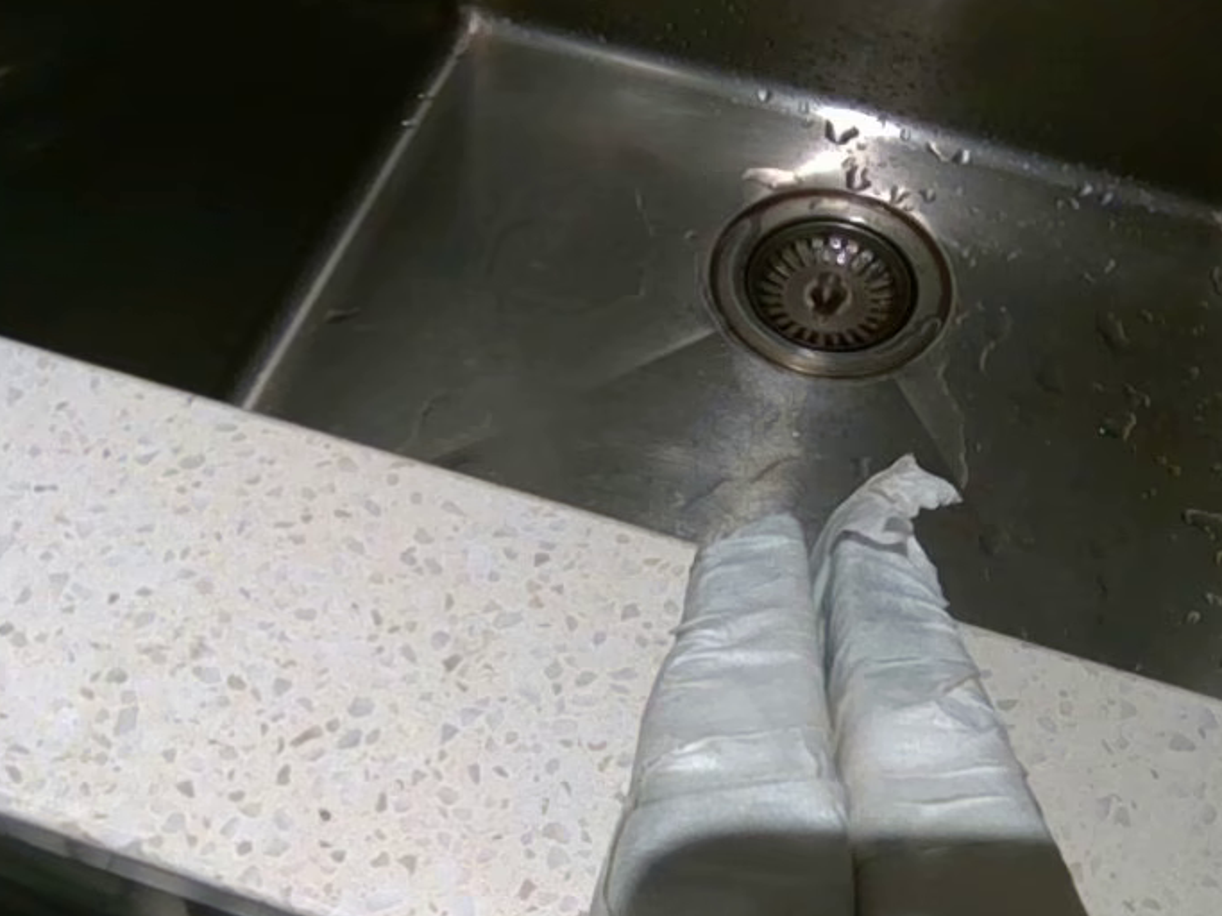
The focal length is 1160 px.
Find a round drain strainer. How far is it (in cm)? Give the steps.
Location: (823, 269)
Endpoints: (711, 284), (947, 284)
Apparent span = 947 - 711 = 236 px
Real span ≈ 12.3 cm
Distance from the camera = focal length * real span / apparent span = 1160 * 12.3 / 236 = 60.5 cm
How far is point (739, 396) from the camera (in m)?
0.560
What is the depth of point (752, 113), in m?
0.647
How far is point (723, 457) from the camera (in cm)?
54.5
